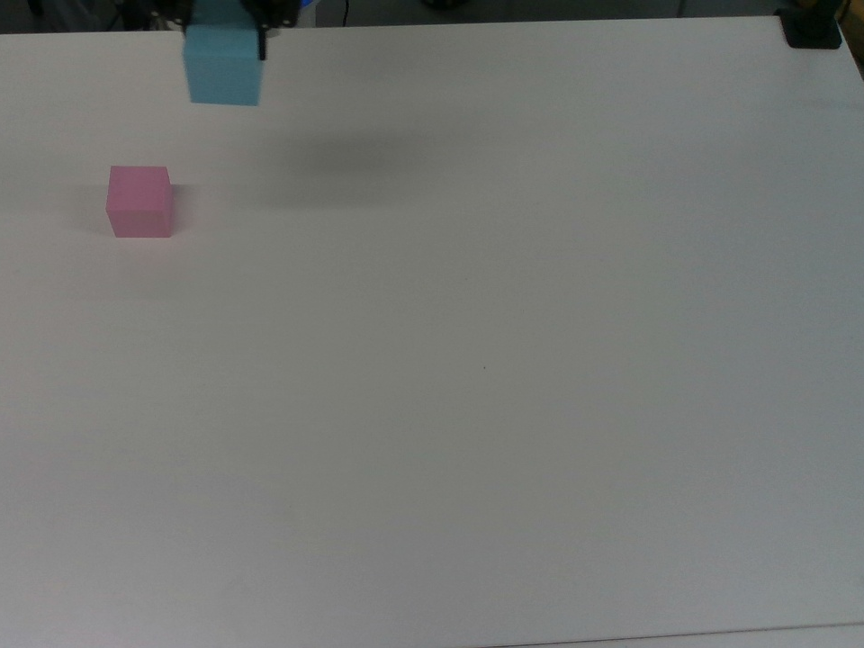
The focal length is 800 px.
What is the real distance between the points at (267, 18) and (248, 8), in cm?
2.2
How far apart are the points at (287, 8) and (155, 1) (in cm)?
10.6
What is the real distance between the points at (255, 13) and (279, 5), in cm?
2.2
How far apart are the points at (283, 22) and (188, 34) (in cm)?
8.6
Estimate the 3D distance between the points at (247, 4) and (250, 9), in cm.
0.5
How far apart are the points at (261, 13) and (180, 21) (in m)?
0.07
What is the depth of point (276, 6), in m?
0.65
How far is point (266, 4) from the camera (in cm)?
65.3
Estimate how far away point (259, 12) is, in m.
0.64
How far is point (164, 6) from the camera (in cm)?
64.8
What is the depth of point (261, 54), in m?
0.68
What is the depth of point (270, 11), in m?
0.65
